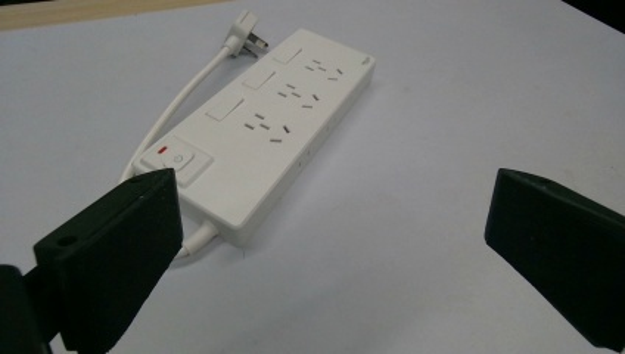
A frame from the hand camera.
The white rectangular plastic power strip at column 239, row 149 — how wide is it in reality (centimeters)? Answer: 8.7
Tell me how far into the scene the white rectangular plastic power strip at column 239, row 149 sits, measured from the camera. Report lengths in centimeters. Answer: 21.5
